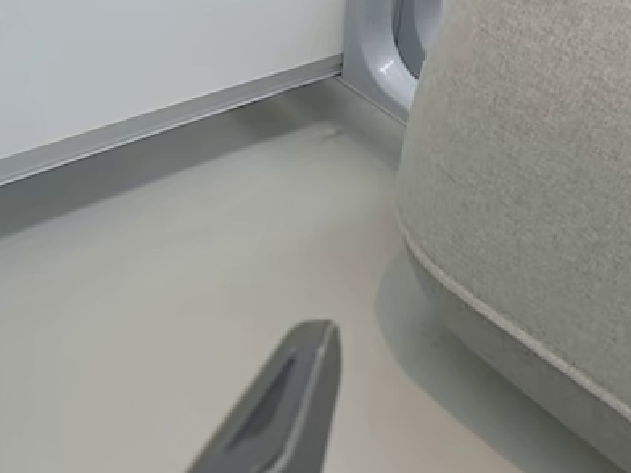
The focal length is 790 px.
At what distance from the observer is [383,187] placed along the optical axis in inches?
28.04

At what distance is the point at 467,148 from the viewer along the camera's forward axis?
41.2 centimetres

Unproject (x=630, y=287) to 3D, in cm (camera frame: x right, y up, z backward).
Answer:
(15.3, -2.3, -35.6)

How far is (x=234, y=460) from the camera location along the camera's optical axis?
81 mm

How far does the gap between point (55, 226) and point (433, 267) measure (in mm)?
319

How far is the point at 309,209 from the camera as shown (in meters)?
0.684

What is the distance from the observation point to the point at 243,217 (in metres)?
0.668

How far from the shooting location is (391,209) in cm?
69.2

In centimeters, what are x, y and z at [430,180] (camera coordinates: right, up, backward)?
(6.8, 3.3, -44.5)

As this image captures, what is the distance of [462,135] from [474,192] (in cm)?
3.0

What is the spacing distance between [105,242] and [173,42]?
0.157 m

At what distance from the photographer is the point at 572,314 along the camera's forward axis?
39.3cm

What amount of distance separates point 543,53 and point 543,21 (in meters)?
0.015

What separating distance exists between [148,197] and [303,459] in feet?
2.005

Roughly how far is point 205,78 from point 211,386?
252mm

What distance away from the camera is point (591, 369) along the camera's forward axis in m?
0.396

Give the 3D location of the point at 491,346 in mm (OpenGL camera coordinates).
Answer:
(109, -66, -465)

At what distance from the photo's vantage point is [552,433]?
518 mm
